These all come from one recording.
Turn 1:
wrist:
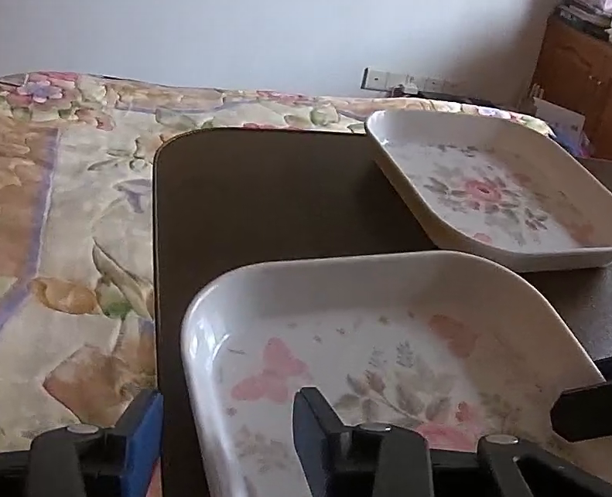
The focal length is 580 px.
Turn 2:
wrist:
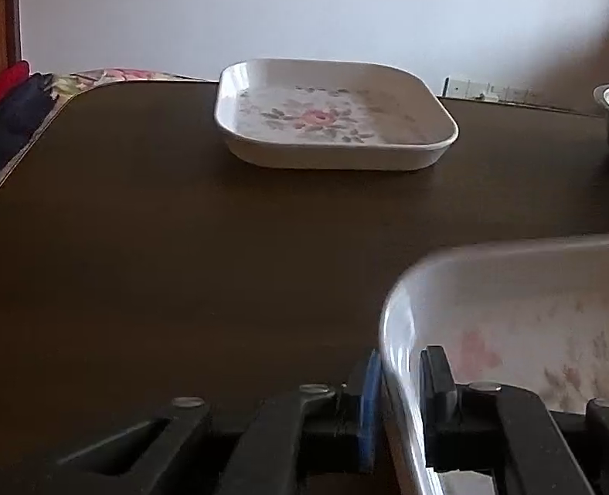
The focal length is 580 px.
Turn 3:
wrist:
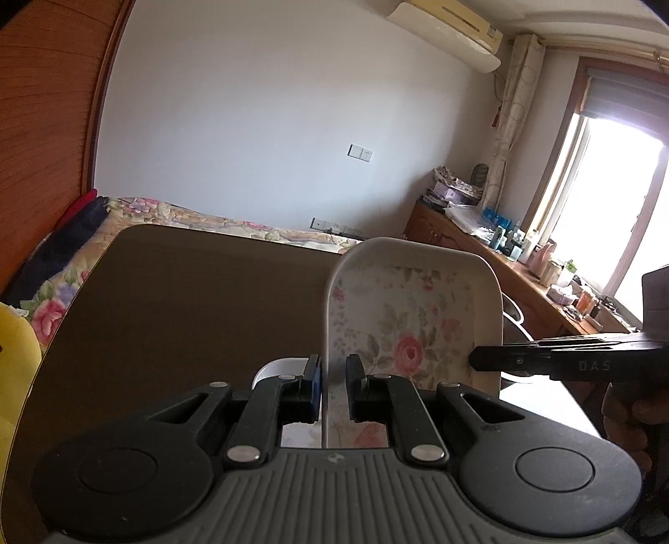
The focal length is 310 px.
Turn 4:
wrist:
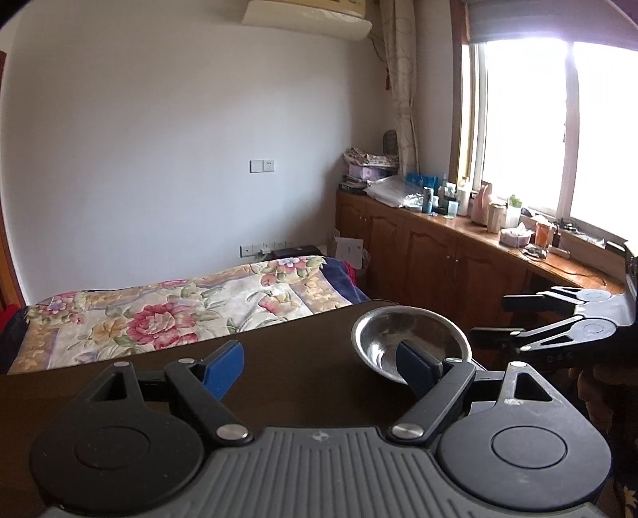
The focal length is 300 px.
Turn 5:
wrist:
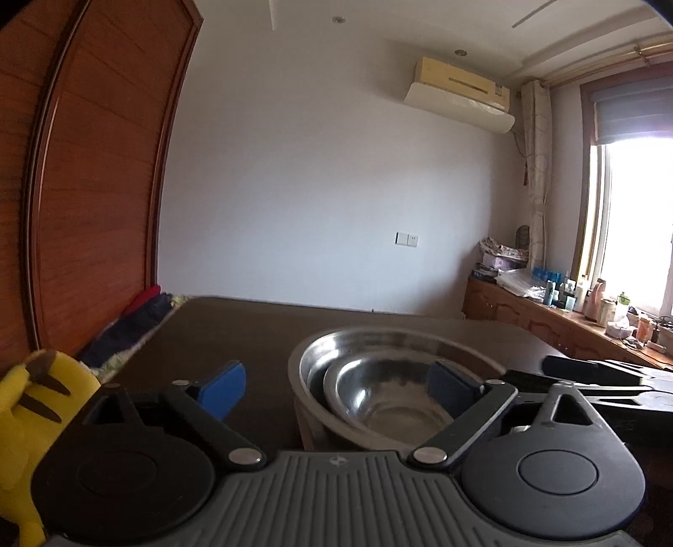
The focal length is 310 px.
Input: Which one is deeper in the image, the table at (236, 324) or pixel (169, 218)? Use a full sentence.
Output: Between the table at (236, 324) and pixel (169, 218), the one that lies farther from the camera is pixel (169, 218).
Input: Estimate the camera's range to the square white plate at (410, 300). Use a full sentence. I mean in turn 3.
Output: The distance from the camera to the square white plate at (410, 300) is 19.5 cm.
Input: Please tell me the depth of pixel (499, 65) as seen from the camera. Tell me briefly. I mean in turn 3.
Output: Pixel (499, 65) is at a depth of 158.9 cm.
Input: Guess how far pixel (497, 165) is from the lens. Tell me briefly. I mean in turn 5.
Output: Pixel (497, 165) appears at a camera distance of 215.8 cm.
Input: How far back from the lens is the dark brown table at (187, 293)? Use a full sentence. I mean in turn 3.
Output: The image puts the dark brown table at (187, 293) at a depth of 31.1 cm.
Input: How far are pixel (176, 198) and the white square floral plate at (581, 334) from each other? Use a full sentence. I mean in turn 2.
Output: In the real scene, pixel (176, 198) and the white square floral plate at (581, 334) are separated by 20.3 cm, point to point.
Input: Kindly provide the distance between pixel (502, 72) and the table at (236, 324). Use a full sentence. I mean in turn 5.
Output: The straight-line distance between pixel (502, 72) and the table at (236, 324) is 275.5 cm.
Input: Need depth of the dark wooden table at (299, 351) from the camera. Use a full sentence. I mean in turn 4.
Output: The range from the camera to the dark wooden table at (299, 351) is 33.4 cm.
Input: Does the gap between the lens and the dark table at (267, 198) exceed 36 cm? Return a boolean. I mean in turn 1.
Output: false
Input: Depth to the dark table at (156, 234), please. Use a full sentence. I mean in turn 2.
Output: Seen from the camera, the dark table at (156, 234) lies at a depth of 26.6 cm.
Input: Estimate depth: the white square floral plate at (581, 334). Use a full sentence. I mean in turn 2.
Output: The z-distance from the camera to the white square floral plate at (581, 334) is 18.1 cm.
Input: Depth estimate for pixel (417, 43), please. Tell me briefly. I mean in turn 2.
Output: Measured from the camera, pixel (417, 43) is 201.8 cm away.
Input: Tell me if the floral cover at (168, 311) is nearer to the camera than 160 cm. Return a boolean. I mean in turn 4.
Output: true
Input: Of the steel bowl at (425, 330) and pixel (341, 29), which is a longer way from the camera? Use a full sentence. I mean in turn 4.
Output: Comparing pixel (341, 29) and the steel bowl at (425, 330), the more distant object is pixel (341, 29).
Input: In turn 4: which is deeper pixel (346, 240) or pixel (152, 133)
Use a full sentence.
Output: Between pixel (346, 240) and pixel (152, 133), the more distant from the lens is pixel (346, 240).
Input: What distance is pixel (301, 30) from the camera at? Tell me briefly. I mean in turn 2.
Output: The camera sees pixel (301, 30) at a depth of 199.9 cm.
